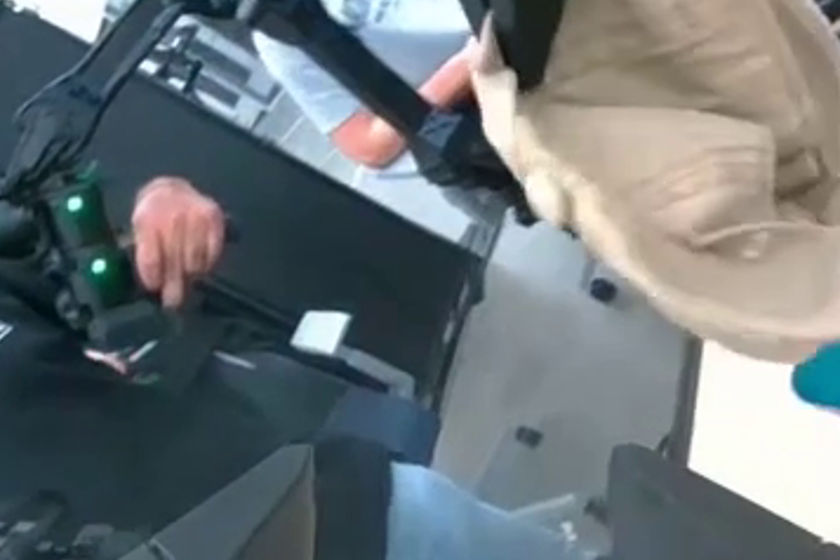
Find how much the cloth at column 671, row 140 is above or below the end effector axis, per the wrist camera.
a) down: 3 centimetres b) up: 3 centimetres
b
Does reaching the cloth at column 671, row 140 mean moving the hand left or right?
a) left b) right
b
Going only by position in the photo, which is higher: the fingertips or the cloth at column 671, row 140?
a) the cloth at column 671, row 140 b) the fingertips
a
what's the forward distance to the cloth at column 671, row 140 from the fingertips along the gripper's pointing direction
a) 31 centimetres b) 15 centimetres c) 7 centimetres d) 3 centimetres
b
